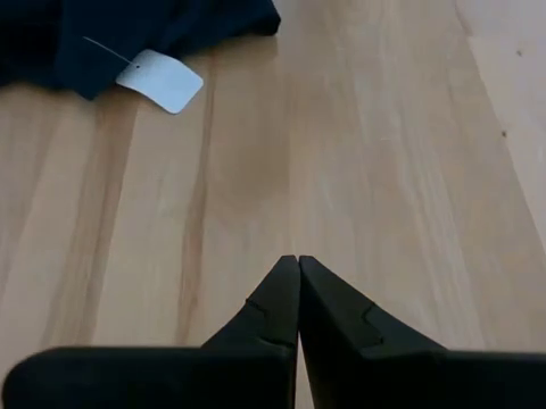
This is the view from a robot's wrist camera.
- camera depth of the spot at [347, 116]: 23.5cm
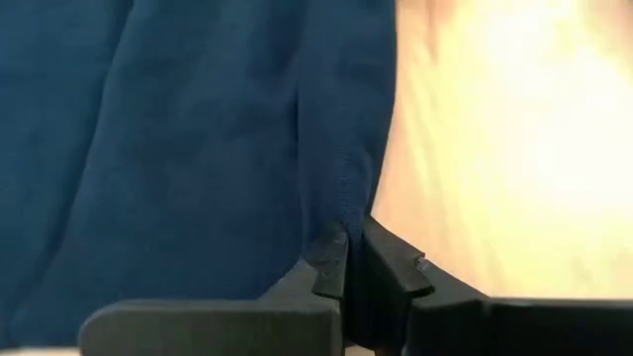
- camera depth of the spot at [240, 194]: 12.4cm
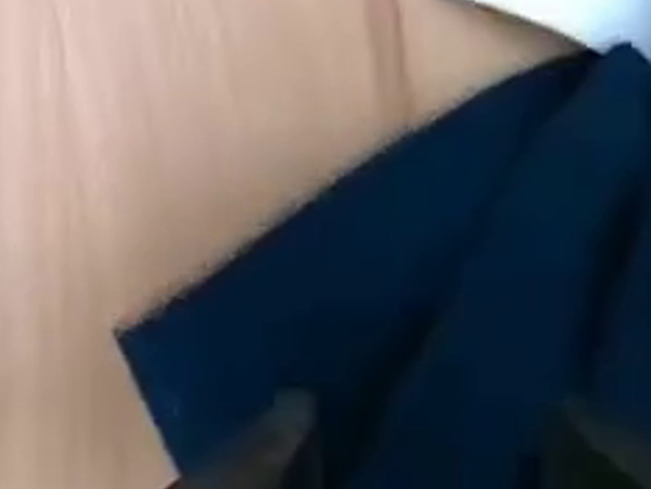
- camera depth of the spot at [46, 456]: 13.9cm
